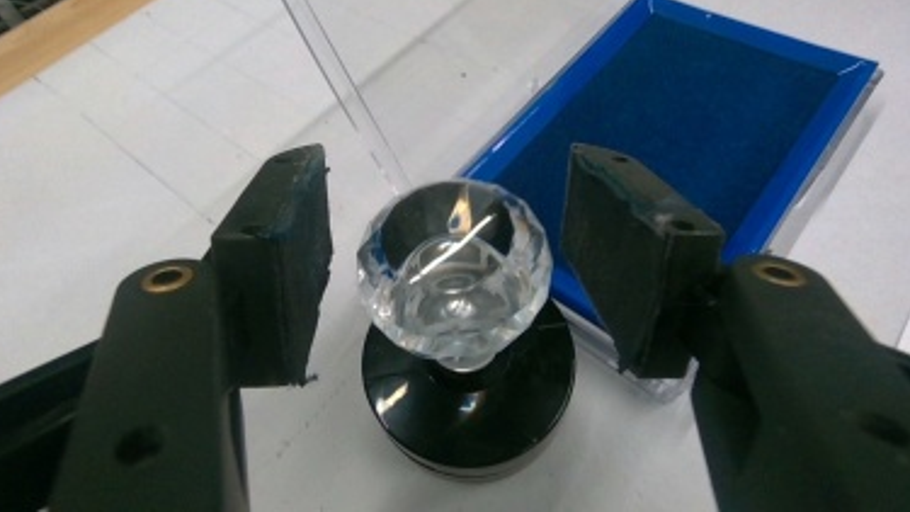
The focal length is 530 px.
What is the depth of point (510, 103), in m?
0.203
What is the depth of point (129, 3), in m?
0.322
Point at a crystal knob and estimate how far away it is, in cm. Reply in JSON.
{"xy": [452, 251], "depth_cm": 9.1}
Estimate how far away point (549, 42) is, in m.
0.218
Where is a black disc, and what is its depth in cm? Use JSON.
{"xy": [471, 421], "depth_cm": 12.0}
